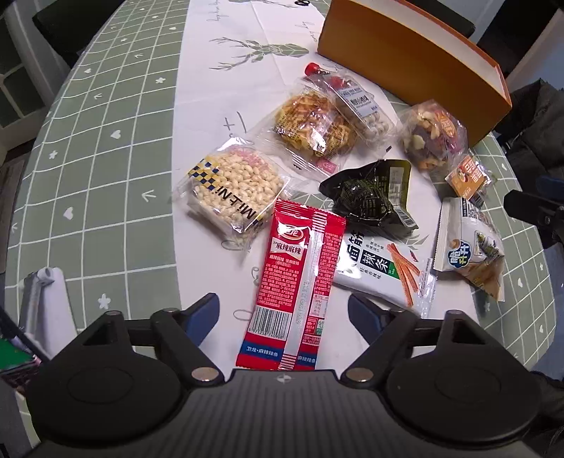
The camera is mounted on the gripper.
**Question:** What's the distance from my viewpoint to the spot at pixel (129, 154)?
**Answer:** ~0.236 m

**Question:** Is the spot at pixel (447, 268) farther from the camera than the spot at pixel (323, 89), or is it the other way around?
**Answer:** The spot at pixel (323, 89)

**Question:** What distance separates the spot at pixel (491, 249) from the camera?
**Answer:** ~0.205 m

